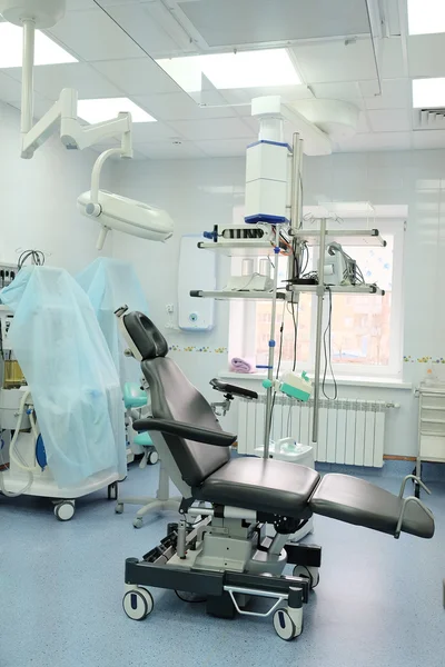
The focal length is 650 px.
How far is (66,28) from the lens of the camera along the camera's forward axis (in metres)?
3.19

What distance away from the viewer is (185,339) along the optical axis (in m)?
5.62

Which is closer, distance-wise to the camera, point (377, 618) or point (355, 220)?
point (377, 618)

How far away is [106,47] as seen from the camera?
11.2ft

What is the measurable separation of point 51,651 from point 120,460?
1.68 m

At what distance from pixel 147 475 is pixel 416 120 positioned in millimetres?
3121

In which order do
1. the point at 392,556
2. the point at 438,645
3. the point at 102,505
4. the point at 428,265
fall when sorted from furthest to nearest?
the point at 428,265 > the point at 102,505 > the point at 392,556 > the point at 438,645

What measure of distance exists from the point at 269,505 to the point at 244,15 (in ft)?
6.24

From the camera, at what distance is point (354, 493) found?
2436 millimetres

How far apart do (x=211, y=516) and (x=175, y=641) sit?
1.57 feet

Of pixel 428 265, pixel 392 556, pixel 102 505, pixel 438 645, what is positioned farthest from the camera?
pixel 428 265

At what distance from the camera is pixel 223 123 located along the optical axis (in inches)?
181

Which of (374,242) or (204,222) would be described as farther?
(204,222)

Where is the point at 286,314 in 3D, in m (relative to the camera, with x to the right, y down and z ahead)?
(0.55, -0.17, 5.62)

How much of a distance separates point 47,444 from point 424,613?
2.04m

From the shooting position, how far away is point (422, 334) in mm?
5027

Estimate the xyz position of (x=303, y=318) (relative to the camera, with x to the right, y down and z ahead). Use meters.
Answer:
(0.70, -0.13, 5.64)

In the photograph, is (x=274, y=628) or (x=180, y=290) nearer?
(x=274, y=628)

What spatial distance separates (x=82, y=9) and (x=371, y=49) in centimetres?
132

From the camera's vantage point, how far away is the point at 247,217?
120 inches

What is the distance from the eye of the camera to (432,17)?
296cm

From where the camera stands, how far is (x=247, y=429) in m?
5.25

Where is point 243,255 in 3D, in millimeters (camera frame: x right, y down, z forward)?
(119, -453, 3758)
